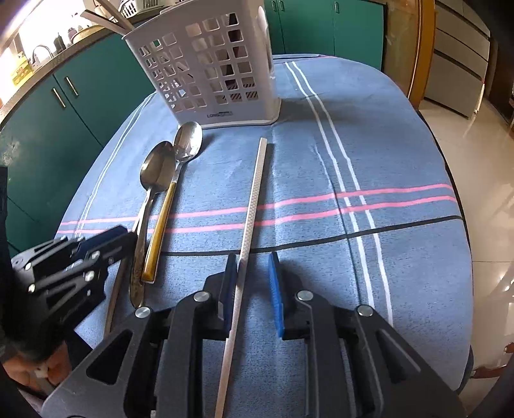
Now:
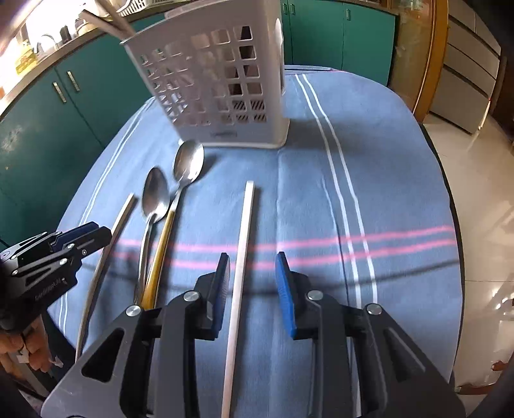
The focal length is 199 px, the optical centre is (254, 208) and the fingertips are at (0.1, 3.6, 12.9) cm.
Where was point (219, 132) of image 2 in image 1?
[215, 113]
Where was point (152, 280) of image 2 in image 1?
[153, 251]
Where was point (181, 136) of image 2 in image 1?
[180, 120]
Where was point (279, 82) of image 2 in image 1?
[267, 62]
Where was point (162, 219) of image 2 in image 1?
[163, 191]
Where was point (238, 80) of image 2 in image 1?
[229, 61]
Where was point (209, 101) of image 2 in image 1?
[204, 83]
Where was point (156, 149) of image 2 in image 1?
[156, 137]
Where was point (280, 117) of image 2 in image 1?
[271, 94]
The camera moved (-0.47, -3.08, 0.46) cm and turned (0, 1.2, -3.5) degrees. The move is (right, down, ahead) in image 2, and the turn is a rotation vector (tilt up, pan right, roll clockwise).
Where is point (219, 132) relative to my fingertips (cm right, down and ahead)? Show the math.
Same point in image 1: (215, 113)
Lens distortion: too large to triangulate
Estimated depth ≈ 20.6 cm
Right of the camera ≈ -3.8 cm
Down from the camera ≈ -8.4 cm
From the fingertips = (right, down, depth) - fingertips = (-3.8, -8.4, 20.6) - (0.1, 3.6, 12.9) = (-3.9, -12.0, 7.7) cm
Between the fingers? no
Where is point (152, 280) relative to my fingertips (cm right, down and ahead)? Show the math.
Same point in image 1: (153, 251)
Lens distortion: too large to triangulate
Estimated depth ≈ 14.0 cm
Right of the camera ≈ -8.3 cm
Down from the camera ≈ 5.9 cm
From the fingertips = (right, down, depth) - fingertips = (-8.3, 5.9, 14.0) - (0.1, 3.6, 12.9) = (-8.4, 2.3, 1.1) cm
Between the fingers? no
